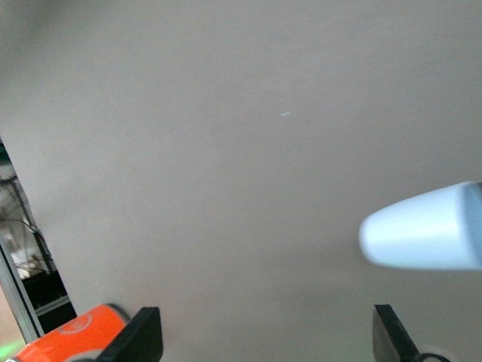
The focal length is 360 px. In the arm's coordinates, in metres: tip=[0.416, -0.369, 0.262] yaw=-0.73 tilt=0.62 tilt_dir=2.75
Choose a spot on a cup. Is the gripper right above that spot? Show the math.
Cup: pixel (430, 228)
Where the gripper would land: (413, 200)
Error right in the image ≈ 0.023 m
Error up in the image ≈ -0.014 m
Image right, in the arm's axes = (cos(yaw), sin(yaw)) = (cos(-0.73), sin(-0.73)) = (0.745, -0.667)
Image up, in the arm's axes = (-sin(yaw), cos(yaw)) = (0.667, 0.745)
Move = error right × image right + error up × image up = 0.023 × (0.745, -0.667) + (-0.014) × (0.667, 0.745) = (0.008, -0.026) m
Goal = tip + move = (0.416, -0.369) + (0.008, -0.026) = (0.424, -0.395) m
Distance to move = √(0.008² + (-0.026)²) = 0.027 m
Lined up (within 0.02 m)? 0.027 ≥ 0.02, so no
